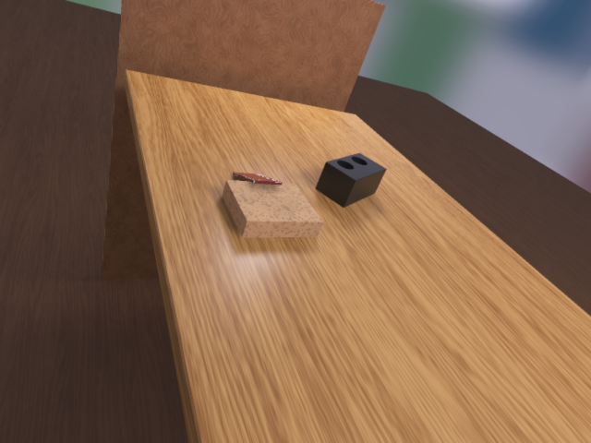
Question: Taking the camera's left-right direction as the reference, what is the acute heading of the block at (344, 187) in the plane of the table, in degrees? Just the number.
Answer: 51

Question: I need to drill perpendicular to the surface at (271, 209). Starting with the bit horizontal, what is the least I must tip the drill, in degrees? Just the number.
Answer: 90

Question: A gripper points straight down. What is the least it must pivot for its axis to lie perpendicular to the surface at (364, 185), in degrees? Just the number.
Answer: 90

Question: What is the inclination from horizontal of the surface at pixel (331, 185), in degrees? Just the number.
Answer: 90

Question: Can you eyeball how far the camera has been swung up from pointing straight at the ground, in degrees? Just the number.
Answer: 59

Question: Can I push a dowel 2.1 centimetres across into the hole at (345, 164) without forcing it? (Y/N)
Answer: Y

